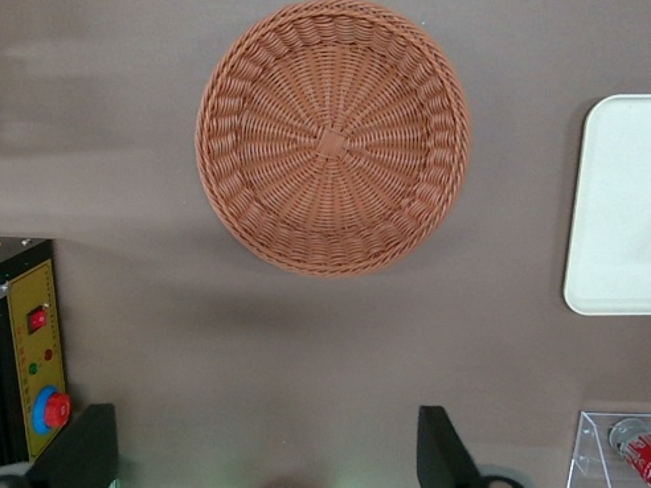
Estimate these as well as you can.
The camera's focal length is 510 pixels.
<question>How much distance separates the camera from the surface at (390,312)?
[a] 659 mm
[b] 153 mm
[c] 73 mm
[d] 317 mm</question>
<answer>[a]</answer>
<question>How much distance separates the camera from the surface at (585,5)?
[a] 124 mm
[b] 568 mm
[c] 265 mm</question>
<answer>[b]</answer>
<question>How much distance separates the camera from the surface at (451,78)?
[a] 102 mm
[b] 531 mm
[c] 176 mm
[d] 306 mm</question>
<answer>[b]</answer>
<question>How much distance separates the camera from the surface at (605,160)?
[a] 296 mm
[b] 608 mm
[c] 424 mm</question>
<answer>[b]</answer>
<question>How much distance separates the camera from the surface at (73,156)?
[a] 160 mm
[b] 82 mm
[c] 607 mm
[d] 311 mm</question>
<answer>[c]</answer>
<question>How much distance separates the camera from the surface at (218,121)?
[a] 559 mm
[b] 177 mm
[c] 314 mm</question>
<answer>[a]</answer>
